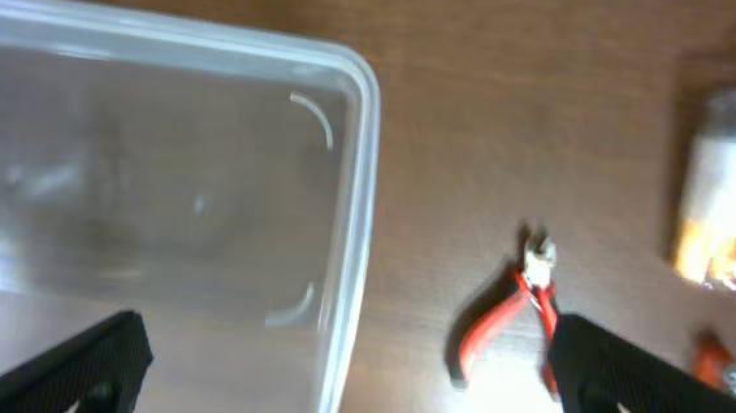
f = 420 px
To approach the pliers at x=532, y=288 from its side facing away from the gripper, should you come in from the left or right, in the camera's view?
Answer:
right
If I flick the container at x=156, y=139 sideways toward whichever left-or-right border of the image is farthest, does it go right or left?
Answer:
right
